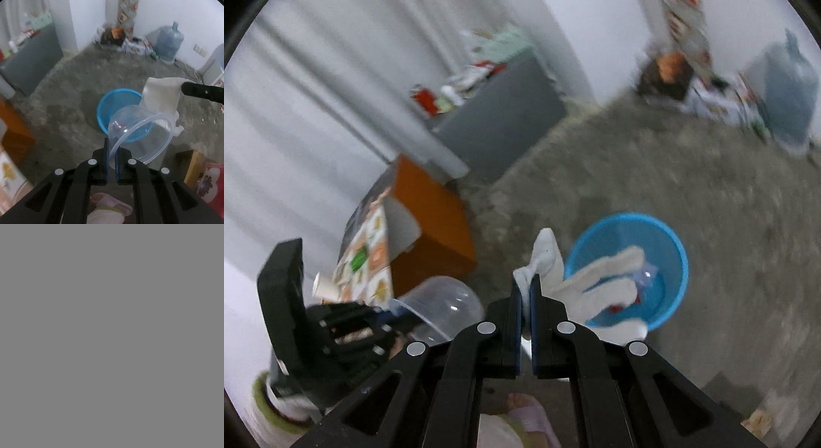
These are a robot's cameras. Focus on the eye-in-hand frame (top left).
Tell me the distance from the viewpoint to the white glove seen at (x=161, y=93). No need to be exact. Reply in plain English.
It's about 17 centimetres away.
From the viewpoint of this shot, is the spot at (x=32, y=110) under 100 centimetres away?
yes
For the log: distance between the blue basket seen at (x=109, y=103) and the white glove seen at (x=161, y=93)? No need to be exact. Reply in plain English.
About 37 centimetres.
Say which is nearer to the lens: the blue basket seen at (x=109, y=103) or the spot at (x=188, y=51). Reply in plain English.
The blue basket seen at (x=109, y=103) is closer to the camera.
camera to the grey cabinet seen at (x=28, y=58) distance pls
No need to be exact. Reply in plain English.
Somewhere near 53 centimetres.
